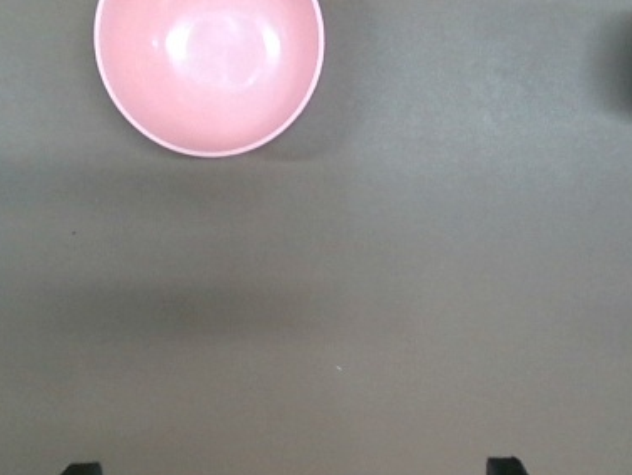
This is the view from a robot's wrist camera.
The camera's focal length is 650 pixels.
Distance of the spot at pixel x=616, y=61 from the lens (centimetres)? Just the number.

42.2

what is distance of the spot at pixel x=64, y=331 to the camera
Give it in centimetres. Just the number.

46.6

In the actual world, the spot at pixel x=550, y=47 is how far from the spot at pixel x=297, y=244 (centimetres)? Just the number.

21.5

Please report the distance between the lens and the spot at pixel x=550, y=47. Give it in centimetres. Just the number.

42.2

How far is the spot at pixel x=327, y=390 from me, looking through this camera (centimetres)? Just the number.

46.5

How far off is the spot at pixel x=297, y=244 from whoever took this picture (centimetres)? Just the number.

45.0

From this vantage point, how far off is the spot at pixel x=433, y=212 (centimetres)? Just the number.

44.2

